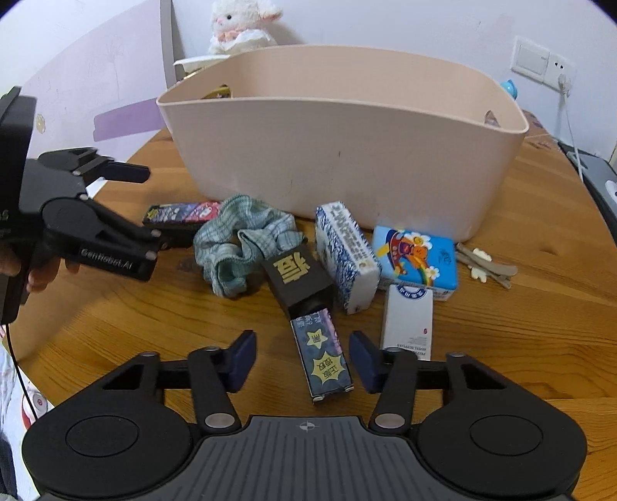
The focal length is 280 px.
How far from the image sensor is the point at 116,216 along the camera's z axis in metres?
0.16

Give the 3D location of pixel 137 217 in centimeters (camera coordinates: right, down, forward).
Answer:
(-19.4, -6.1, 28.8)

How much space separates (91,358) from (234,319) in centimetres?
13.8

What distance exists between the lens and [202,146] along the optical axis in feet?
0.68

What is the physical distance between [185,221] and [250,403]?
16.2cm

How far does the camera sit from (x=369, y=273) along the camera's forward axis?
0.536ft

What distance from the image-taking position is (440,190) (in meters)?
0.17

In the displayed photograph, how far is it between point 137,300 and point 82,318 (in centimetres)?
7.0

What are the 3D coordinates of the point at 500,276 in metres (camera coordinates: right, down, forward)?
(0.159, 0.006, 0.197)

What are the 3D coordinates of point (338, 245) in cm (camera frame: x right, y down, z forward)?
(2.0, -1.5, 17.6)

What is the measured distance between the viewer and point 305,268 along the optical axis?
18.5 centimetres

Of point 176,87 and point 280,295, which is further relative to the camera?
point 176,87

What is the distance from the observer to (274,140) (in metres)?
0.18

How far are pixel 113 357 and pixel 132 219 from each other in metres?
0.17

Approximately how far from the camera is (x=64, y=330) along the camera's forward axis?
0.674 feet

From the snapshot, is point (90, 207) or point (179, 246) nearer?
point (90, 207)

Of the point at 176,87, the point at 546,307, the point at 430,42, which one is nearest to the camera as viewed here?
the point at 546,307

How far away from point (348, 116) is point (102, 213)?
171 mm

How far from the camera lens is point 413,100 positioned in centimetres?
28.9

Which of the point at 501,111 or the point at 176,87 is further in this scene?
the point at 176,87

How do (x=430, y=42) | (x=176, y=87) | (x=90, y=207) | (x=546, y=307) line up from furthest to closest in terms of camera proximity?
1. (x=430, y=42)
2. (x=176, y=87)
3. (x=546, y=307)
4. (x=90, y=207)

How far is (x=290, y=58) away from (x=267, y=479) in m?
0.39

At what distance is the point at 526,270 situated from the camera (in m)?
0.21
